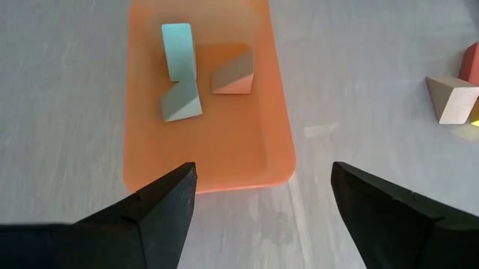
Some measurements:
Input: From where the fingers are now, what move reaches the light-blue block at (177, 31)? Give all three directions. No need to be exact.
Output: 7 cm left / 7 cm up / 16 cm forward.
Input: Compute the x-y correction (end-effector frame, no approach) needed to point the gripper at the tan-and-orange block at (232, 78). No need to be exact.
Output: 2 cm left / 2 cm up.
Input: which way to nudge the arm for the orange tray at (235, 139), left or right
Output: Left.
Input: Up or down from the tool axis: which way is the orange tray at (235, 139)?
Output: Down.
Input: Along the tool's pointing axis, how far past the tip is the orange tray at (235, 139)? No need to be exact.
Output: 14 cm.
